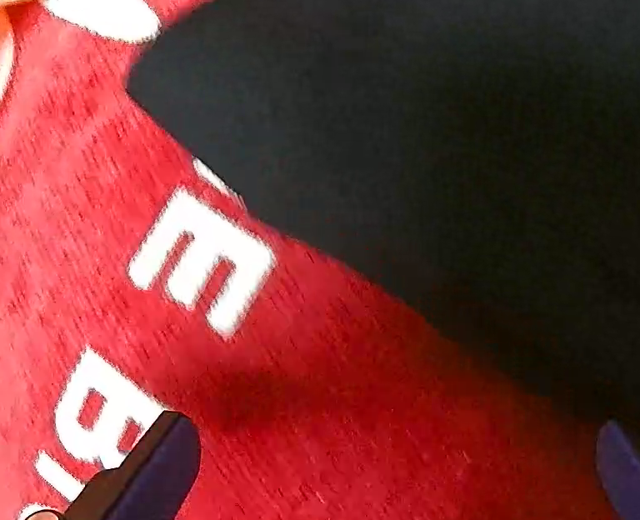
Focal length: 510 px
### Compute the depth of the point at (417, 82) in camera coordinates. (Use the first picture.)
Roughly 14.2 cm.

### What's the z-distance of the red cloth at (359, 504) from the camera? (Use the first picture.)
Looks like 13.8 cm.

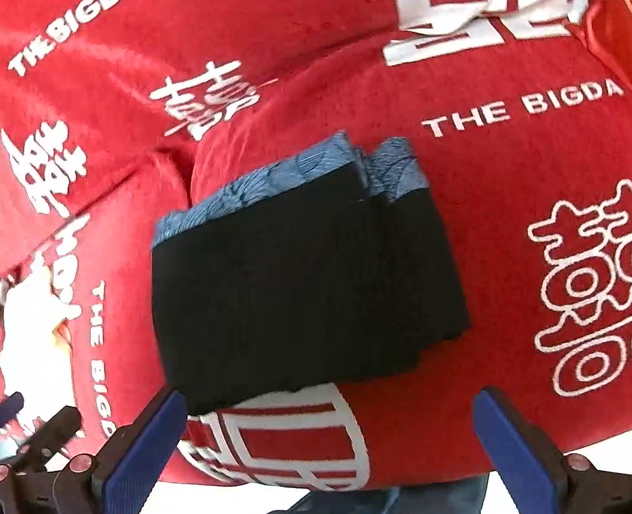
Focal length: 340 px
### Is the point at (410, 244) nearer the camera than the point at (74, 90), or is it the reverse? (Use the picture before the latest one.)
It looks like the point at (410, 244) is nearer.

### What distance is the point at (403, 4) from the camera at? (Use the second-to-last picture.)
It's roughly 14.7 cm from the lens.

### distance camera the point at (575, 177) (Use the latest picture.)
Estimated at 25.0 cm.

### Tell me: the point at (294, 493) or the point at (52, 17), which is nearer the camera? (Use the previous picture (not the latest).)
Looks like the point at (294, 493).

